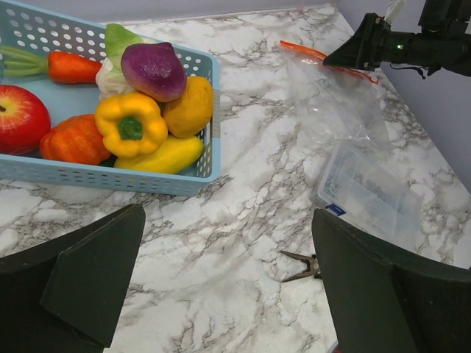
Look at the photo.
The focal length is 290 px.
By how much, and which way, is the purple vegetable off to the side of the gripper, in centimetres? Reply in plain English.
The horizontal offset in the image from the tool tip to the purple vegetable is 8.2 cm left.

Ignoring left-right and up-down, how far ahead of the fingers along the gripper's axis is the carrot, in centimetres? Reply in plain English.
Only counting the approach direction, the carrot is forward of the fingertip plane by 28.7 cm.

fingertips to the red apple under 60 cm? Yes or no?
yes

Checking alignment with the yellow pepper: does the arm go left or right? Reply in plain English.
Relative to my fingers, the yellow pepper is on my left.

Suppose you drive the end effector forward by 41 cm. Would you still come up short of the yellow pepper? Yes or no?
no

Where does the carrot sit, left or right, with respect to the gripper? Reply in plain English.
In this image, the carrot sits on the gripper's left.

